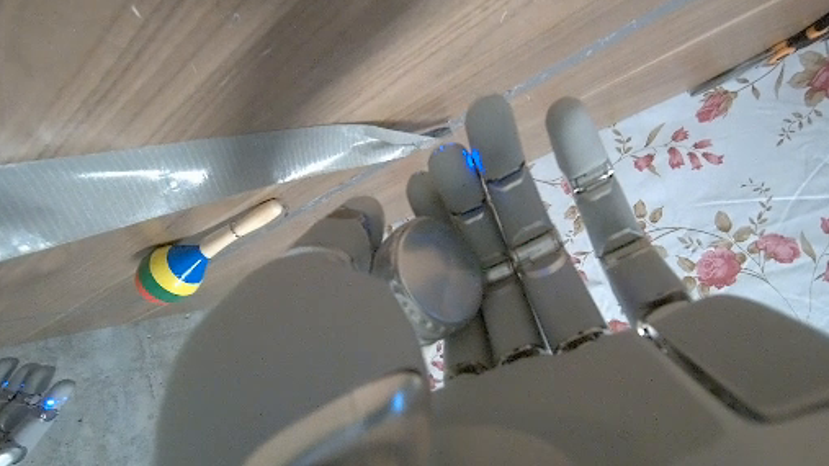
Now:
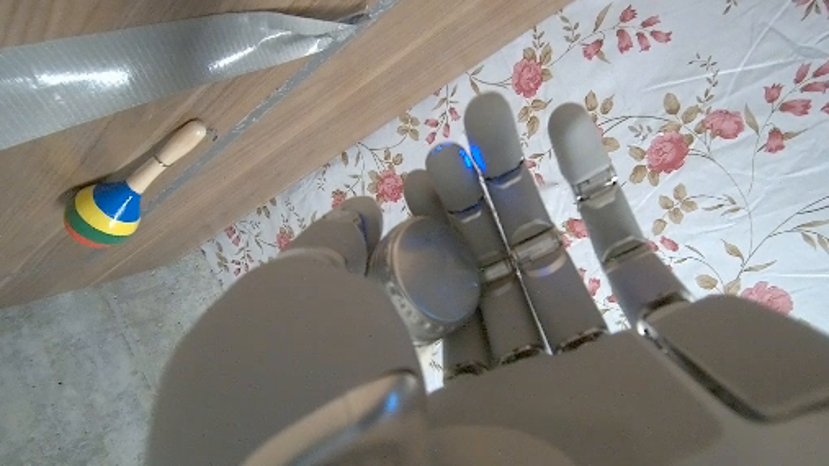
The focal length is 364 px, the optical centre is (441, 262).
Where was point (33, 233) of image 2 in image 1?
[101, 279]
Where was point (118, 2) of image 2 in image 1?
[248, 115]
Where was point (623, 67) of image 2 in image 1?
[674, 182]
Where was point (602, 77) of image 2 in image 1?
[652, 188]
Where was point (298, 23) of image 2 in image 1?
[389, 134]
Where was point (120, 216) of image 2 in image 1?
[185, 277]
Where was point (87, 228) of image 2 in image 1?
[154, 285]
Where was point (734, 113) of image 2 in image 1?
[790, 239]
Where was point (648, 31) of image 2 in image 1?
[700, 152]
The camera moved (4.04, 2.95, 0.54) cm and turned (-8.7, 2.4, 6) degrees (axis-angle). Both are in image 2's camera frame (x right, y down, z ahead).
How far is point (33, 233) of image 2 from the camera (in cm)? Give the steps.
Match in image 1: (101, 279)
Lens distortion: small
With the camera's turn undone = (101, 279) rotated by (8.7, -2.4, -6) degrees = (73, 261)
Parallax in x = 73 - 33 = 40 px
Pixels from centre = 73 - 441 = -368 px
Depth = (focal length · move right - pixels from centre · move ahead) / parallax = (364 · 4.04 - (-368) · 0.54) / 40 = (1470.56 - (-198.72)) / 40 = 1669.28 / 40 = 41.7 cm
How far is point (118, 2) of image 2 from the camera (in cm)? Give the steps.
Match in image 1: (248, 115)
Lens distortion: small, but non-square pixels can throw off triangulation
Estimated depth ≈ 20.5 cm
